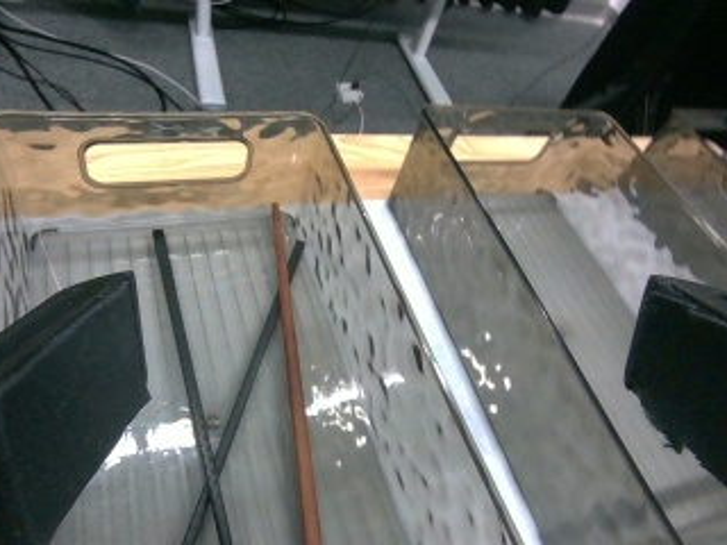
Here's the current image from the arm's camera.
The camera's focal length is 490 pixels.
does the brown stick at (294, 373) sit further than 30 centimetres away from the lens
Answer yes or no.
No.
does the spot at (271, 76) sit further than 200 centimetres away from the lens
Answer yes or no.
No.
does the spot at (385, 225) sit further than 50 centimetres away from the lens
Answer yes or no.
No.
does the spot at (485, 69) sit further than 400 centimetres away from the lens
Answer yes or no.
No.
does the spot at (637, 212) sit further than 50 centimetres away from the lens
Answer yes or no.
No.
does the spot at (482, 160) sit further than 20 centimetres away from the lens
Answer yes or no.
Yes.
